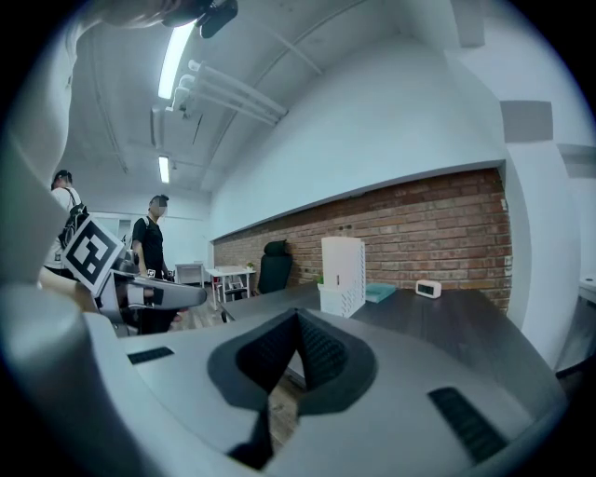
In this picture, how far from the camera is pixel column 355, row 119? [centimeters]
85.8 cm.
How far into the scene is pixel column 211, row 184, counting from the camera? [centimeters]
386.3 cm.
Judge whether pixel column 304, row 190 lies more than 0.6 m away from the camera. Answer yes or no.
Yes.
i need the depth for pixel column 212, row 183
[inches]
147.7 in.
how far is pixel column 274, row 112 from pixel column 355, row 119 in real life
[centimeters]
131.5 cm.
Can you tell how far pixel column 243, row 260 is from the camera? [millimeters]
2365 mm.
